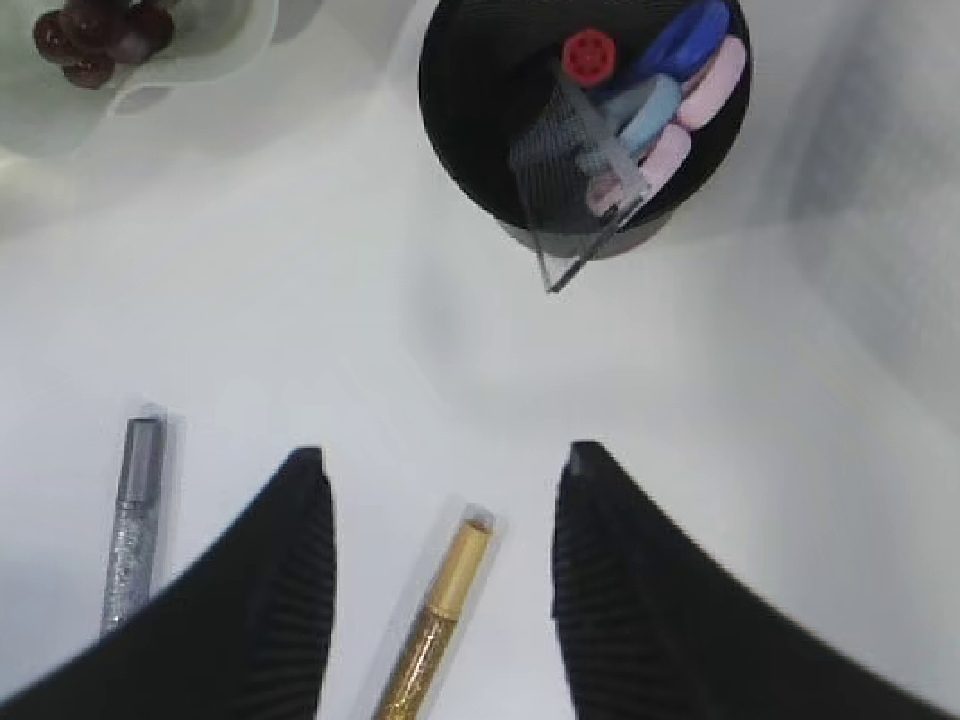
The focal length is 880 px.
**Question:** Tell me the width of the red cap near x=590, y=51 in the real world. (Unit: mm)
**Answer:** 12

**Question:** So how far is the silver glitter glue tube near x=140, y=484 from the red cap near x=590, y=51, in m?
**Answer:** 0.236

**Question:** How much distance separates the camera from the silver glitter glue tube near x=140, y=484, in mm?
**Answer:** 332

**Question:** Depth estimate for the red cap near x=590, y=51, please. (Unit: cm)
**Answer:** 19.8

